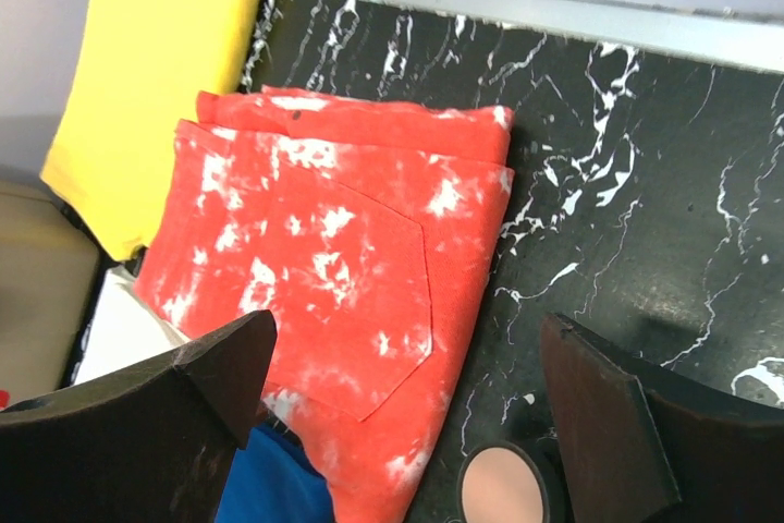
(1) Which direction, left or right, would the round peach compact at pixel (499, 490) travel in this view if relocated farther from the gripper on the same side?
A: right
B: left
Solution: A
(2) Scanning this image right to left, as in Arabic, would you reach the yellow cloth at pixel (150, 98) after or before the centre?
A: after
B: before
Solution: A
